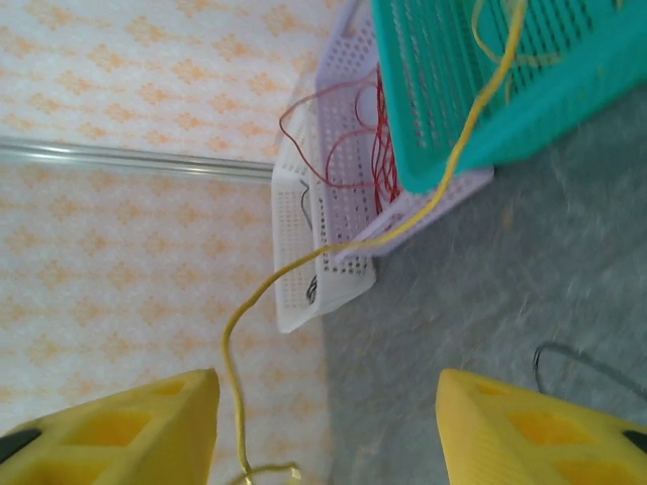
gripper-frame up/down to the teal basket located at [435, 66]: 5.7 cm up
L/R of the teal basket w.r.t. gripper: right
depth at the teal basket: 36.6 cm
